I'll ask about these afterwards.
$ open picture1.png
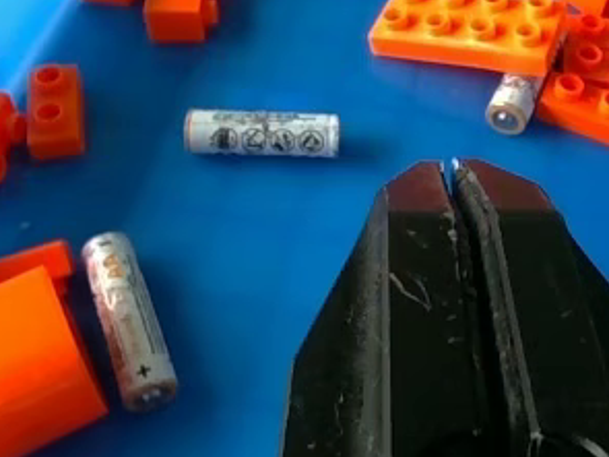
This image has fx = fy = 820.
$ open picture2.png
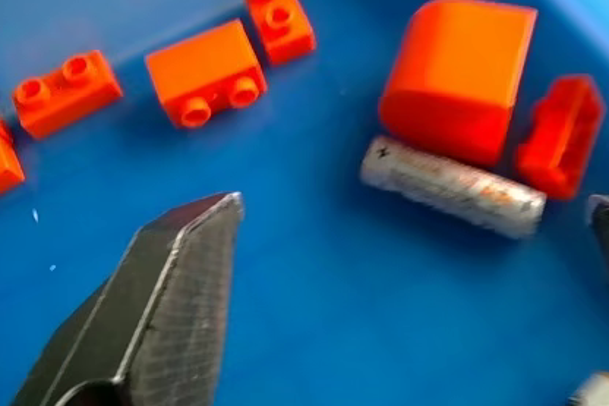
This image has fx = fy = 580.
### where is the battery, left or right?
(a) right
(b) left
a

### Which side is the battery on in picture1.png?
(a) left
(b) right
a

